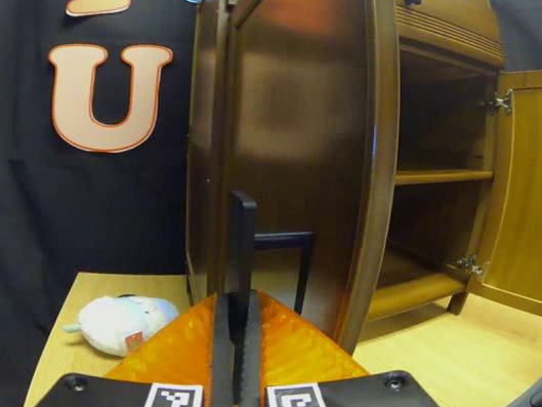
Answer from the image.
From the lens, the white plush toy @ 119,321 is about 0.466 metres away.
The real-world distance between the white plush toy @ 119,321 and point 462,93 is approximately 0.825 metres.
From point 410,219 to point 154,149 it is 0.705 metres.
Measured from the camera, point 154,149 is 0.801 metres away.
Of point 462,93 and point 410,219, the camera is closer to point 462,93.
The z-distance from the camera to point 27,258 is 0.750 metres.
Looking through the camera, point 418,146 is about 0.756 metres away.
